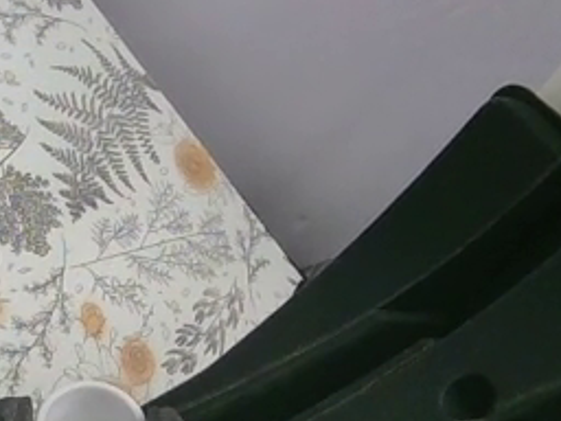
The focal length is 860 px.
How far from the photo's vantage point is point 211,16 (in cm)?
63.9

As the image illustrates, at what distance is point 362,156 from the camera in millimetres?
659

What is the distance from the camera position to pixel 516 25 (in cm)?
58.4

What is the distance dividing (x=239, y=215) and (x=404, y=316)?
48.5cm

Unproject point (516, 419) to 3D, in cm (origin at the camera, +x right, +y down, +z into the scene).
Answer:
(4.3, 3.9, 16.8)

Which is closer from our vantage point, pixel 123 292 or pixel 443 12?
pixel 123 292

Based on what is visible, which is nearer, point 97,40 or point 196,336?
point 196,336

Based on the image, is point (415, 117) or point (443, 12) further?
point (415, 117)

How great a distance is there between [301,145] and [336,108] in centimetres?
4.1

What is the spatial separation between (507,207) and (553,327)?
2.5 cm

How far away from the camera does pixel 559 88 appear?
195mm

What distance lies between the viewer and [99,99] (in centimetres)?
58.5

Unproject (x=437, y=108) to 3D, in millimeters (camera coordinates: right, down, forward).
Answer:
(101, -66, 625)

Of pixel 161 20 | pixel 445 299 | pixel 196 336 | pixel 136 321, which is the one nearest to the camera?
pixel 445 299

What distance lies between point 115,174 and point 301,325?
16.18 inches

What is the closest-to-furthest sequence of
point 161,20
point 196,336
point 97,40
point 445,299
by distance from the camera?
point 445,299 < point 196,336 < point 97,40 < point 161,20

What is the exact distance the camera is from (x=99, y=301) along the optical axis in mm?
510

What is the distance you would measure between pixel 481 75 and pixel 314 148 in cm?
12.5

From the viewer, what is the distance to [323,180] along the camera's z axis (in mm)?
676

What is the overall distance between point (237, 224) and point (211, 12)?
15.3cm

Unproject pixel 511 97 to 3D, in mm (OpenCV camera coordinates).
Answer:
(43, -21, 182)

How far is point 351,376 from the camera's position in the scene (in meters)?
0.18

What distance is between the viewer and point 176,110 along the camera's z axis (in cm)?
68.2
